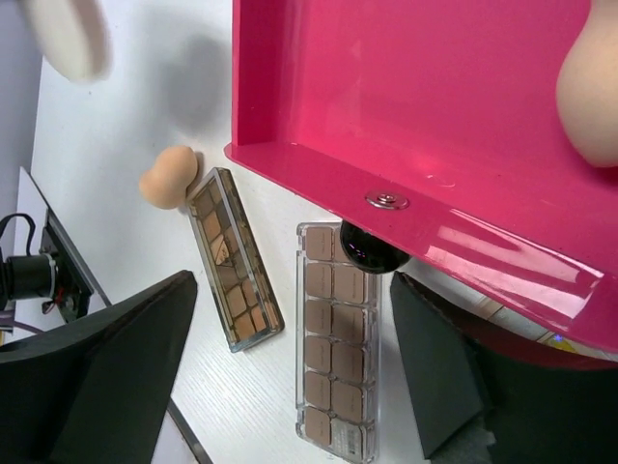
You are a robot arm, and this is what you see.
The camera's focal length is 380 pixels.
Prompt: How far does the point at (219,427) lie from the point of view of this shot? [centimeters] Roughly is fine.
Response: 30 centimeters

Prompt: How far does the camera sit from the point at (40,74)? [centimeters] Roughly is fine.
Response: 67 centimeters

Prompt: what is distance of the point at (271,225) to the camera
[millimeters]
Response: 256 millimeters

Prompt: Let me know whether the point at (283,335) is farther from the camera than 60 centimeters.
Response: Nope

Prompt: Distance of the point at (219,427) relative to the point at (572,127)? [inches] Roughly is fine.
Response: 12 inches

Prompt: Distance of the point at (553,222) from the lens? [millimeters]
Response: 117 millimeters

